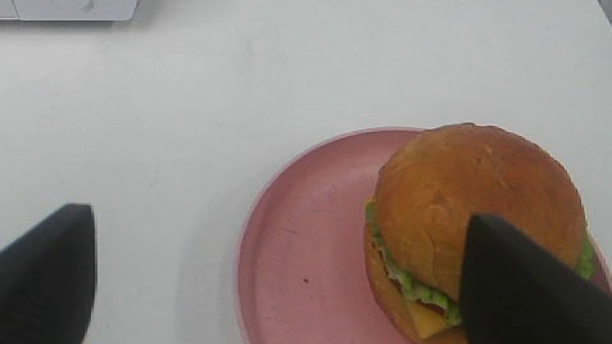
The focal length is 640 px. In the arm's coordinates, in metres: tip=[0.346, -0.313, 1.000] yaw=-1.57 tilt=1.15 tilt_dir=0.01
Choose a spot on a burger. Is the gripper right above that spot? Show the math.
Burger: at (468, 189)
Going straight down, the gripper lands: below the picture
Error right in the picture: about 0.088 m
Error up in the picture: about 0.114 m
Picture right, in the arm's axes = (cos(yaw), sin(yaw)) = (cos(-1.57), sin(-1.57)) = (0.001, -1.000)
Picture up, in the arm's axes = (-sin(yaw), cos(yaw)) = (1.000, 0.001)
Move = error right * picture right + error up * picture up = 0.088 * (0.001, -1.000) + 0.114 * (1.000, 0.001) = (0.114, -0.088) m
Goal = tip + move = (0.346, -0.313) + (0.114, -0.088) = (0.460, -0.401) m
Distance to move = sqrt(0.114^2 + (-0.088)^2) = 0.144 m
Lined up (within 0.02 m)? 0.144 >= 0.02, so no
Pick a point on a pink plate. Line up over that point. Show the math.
Pink plate: at (299, 297)
Going straight down, the gripper lands: below the picture
Error right in the picture: about 0.011 m
Error up in the picture: about 0.112 m
Picture right, in the arm's axes = (cos(yaw), sin(yaw)) = (cos(-1.57), sin(-1.57)) = (0.001, -1.000)
Picture up, in the arm's axes = (-sin(yaw), cos(yaw)) = (1.000, 0.001)
Move = error right * picture right + error up * picture up = 0.011 * (0.001, -1.000) + 0.112 * (1.000, 0.001) = (0.112, -0.011) m
Goal = tip + move = (0.346, -0.313) + (0.112, -0.011) = (0.458, -0.324) m
Distance to move = sqrt(0.112^2 + (-0.011)^2) = 0.113 m
Already lined up (within 0.02 m)? 0.113 >= 0.02, so no
